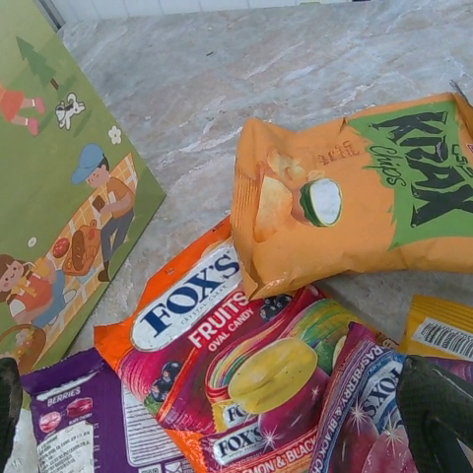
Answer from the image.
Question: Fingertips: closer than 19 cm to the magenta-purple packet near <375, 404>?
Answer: yes

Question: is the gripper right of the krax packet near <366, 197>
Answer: no

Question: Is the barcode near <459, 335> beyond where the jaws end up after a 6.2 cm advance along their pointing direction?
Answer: yes

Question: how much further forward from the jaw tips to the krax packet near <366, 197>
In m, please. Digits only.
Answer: 0.147

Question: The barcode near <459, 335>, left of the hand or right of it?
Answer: right

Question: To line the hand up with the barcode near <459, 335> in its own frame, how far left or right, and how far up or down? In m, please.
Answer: right 0.125 / down 0.054

